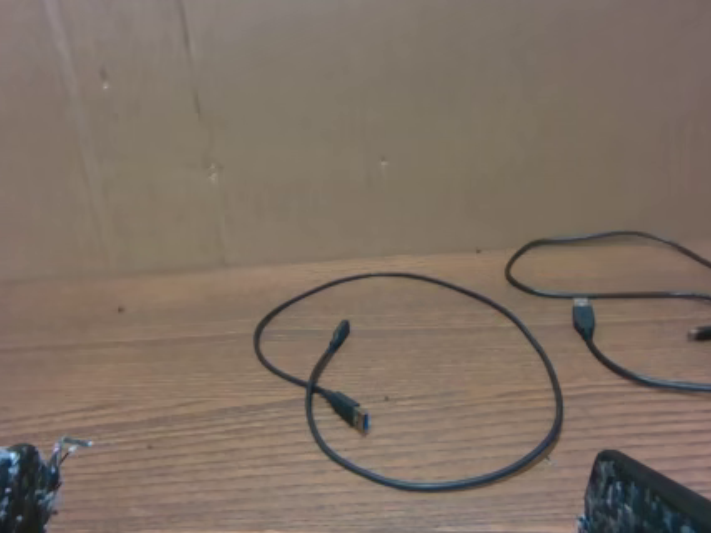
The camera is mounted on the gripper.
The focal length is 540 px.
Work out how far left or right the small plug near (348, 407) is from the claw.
right: 1.4 centimeters
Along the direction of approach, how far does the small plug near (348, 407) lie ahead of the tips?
24.0 centimeters
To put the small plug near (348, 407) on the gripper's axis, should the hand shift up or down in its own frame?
down
